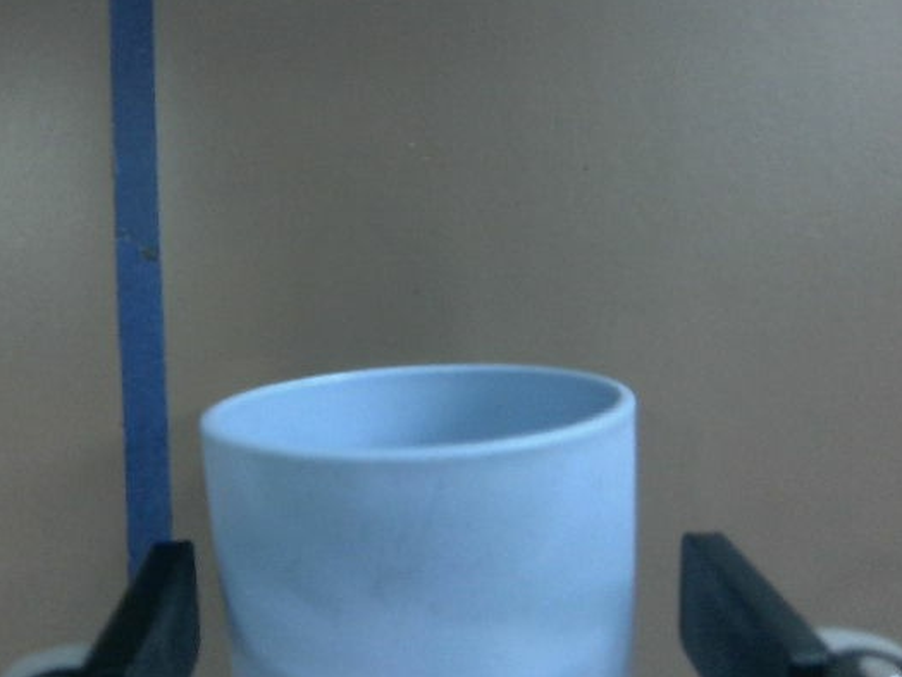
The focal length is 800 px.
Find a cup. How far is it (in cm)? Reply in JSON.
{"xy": [426, 524], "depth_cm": 13.4}
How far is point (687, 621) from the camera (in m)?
0.143
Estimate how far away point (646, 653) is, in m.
0.190
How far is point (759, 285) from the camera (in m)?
0.195
